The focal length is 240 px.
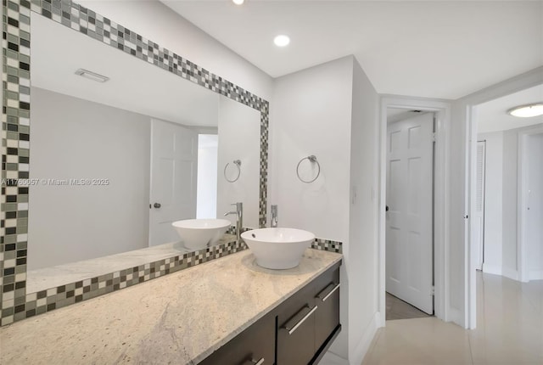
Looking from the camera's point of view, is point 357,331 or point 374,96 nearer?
point 357,331

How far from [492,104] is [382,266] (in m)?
2.06

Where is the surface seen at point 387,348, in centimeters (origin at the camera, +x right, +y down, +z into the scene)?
(96, 138, 203)

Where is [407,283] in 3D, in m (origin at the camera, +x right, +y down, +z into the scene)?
(1.56, 1.16, 2.81)

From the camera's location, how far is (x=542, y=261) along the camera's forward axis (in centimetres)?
349

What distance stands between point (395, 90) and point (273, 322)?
7.38 feet

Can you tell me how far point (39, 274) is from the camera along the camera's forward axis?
90 centimetres

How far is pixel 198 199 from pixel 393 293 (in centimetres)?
273

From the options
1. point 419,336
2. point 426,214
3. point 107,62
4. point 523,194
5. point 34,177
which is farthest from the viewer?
point 523,194

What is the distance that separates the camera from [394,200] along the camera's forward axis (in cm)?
302

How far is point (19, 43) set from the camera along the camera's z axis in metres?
0.83

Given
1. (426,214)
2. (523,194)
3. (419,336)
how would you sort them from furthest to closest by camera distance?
(523,194), (426,214), (419,336)

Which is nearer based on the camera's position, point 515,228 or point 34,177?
point 34,177

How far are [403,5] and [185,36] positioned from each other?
116cm

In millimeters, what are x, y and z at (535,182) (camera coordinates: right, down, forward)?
(3758, 6, 3480)

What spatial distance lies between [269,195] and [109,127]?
121cm

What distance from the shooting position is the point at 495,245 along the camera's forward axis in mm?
3748

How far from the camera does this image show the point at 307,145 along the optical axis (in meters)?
1.88

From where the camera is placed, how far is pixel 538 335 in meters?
2.17

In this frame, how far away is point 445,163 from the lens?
2488mm

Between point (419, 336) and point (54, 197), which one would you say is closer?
point (54, 197)

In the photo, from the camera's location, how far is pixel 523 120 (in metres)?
3.11

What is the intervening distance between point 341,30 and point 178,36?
92cm
